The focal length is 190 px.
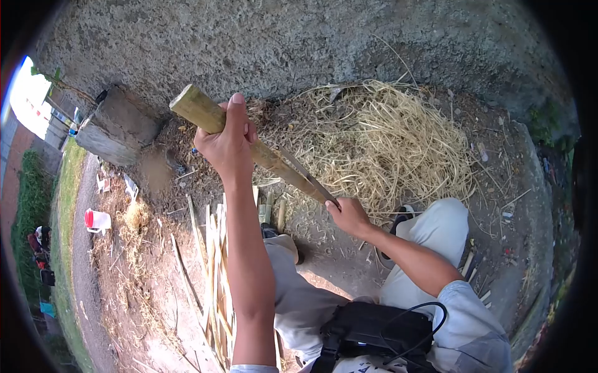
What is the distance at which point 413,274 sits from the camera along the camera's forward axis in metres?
0.306

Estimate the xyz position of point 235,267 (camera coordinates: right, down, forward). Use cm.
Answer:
(-9.1, 12.9, 27.7)

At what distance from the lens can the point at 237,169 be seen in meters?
0.244

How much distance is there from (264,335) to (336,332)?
0.137m

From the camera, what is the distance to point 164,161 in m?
1.025

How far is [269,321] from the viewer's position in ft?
0.933

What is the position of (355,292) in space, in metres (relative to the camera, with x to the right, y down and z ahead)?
(0.260, 0.437, 0.680)

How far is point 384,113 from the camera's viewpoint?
75.9 centimetres

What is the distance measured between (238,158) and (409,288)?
450 millimetres

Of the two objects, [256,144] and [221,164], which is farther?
[256,144]

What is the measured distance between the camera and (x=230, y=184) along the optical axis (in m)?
0.252

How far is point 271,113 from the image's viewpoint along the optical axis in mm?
999

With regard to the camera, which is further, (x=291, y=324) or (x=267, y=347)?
(x=291, y=324)

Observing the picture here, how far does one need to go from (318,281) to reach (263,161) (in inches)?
24.13

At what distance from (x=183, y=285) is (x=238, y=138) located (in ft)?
3.307

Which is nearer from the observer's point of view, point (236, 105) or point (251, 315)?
point (236, 105)

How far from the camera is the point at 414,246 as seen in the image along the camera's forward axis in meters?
0.334

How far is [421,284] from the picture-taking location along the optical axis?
28.7 centimetres

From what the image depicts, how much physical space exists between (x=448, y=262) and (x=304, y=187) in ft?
1.328

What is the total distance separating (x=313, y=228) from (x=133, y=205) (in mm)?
1236

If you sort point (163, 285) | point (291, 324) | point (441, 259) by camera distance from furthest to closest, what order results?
point (163, 285)
point (291, 324)
point (441, 259)

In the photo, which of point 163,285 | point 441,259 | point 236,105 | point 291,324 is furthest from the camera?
point 163,285

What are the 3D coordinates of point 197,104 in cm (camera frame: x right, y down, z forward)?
(-10.6, -9.2, 18.2)
